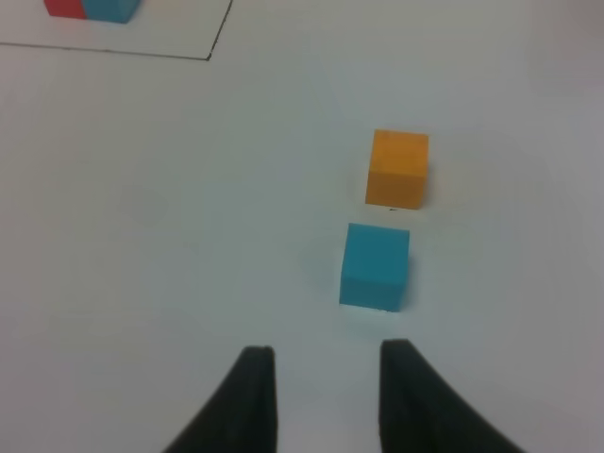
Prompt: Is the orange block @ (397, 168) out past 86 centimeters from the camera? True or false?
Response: False.

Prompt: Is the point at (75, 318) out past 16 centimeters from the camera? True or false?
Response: True.

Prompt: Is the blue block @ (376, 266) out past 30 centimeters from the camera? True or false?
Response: True.

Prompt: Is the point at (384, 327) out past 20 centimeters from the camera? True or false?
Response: True.

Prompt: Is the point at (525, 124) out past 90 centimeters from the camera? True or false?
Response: False.

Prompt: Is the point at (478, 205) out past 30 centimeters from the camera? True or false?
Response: True.

